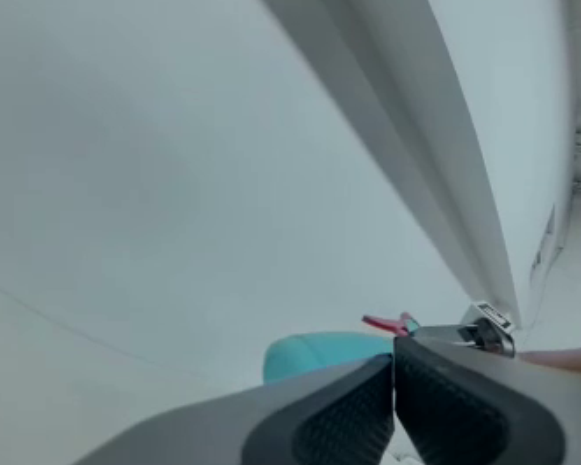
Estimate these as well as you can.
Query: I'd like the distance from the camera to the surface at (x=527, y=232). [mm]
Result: 865
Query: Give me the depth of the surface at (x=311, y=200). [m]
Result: 0.507
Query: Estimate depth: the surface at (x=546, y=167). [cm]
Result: 83.0
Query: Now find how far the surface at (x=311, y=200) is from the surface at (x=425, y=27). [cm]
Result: 37.6
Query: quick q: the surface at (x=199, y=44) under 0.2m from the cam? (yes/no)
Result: no
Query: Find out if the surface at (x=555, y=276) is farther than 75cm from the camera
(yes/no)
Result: yes
